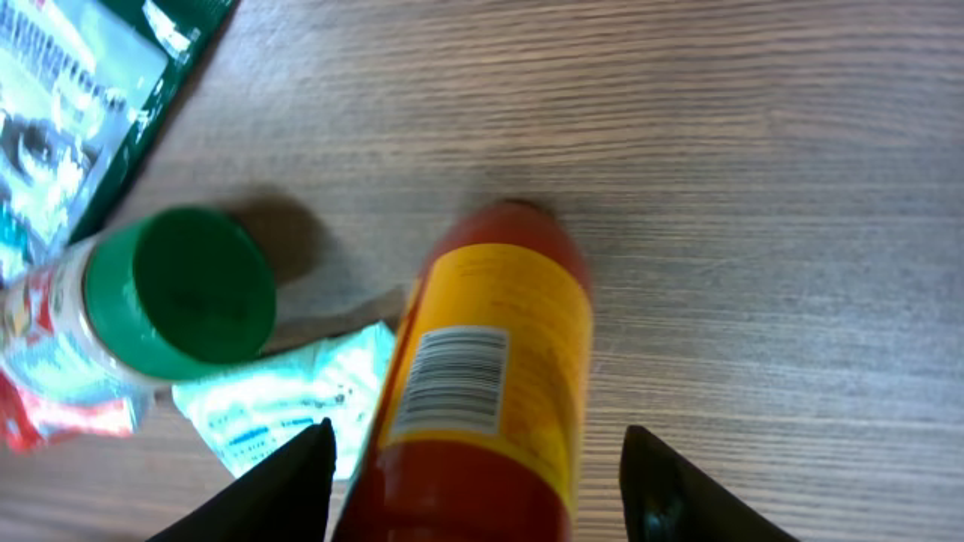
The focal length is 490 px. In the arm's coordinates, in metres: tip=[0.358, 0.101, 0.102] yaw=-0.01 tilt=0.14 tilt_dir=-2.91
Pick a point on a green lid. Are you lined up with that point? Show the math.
Green lid: pixel (178, 283)
Going straight down, the gripper lands at: (476, 448)
Error right in the picture ~ -0.117 m
Error up in the picture ~ -0.008 m (measured parallel to the ground, though from here the point appears above the landing spot)
Picture right, in the arm's axes = (cos(yaw), sin(yaw)) = (cos(-0.01), sin(-0.01)) = (1.000, -0.010)
Picture up, in the arm's axes = (-sin(yaw), cos(yaw)) = (0.010, 1.000)
Move = error right * picture right + error up * picture up = -0.117 * (1.000, -0.010) + (-0.008) * (0.010, 1.000) = (-0.117, -0.007) m
Goal = tip + move = (0.358, 0.101) + (-0.117, -0.007) = (0.241, 0.094) m
Distance to move = sqrt((-0.117)**2 + (-0.007)**2) = 0.117 m
Lined up (within 0.02 m)? 0.117 >= 0.02, so no
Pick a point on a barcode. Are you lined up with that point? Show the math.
Barcode: pixel (457, 375)
Going straight down, the gripper lands at: (476, 448)
Error right in the picture ~ -0.007 m
Error up in the picture ~ 0.006 m
Picture right, in the arm's axes = (cos(yaw), sin(yaw)) = (cos(-0.01), sin(-0.01)) = (1.000, -0.010)
Picture up, in the arm's axes = (-sin(yaw), cos(yaw)) = (0.010, 1.000)
Move = error right * picture right + error up * picture up = -0.007 * (1.000, -0.010) + 0.006 * (0.010, 1.000) = (-0.007, 0.006) m
Goal = tip + move = (0.358, 0.101) + (-0.007, 0.006) = (0.351, 0.107) m
Distance to move = sqrt((-0.007)**2 + 0.006**2) = 0.009 m
Lined up (within 0.02 m)? 0.009 < 0.02, so yes
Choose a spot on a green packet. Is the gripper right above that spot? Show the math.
Green packet: pixel (98, 57)
Going straight down, the gripper lands at: (476, 448)
Error right in the picture ~ -0.156 m
Error up in the picture ~ 0.063 m
Picture right, in the arm's axes = (cos(yaw), sin(yaw)) = (cos(-0.01), sin(-0.01)) = (1.000, -0.010)
Picture up, in the arm's axes = (-sin(yaw), cos(yaw)) = (0.010, 1.000)
Move = error right * picture right + error up * picture up = -0.156 * (1.000, -0.010) + 0.063 * (0.010, 1.000) = (-0.155, 0.065) m
Goal = tip + move = (0.358, 0.101) + (-0.155, 0.065) = (0.203, 0.166) m
Distance to move = sqrt((-0.155)**2 + 0.065**2) = 0.168 m
Lined up (within 0.02 m)? 0.168 >= 0.02, so no
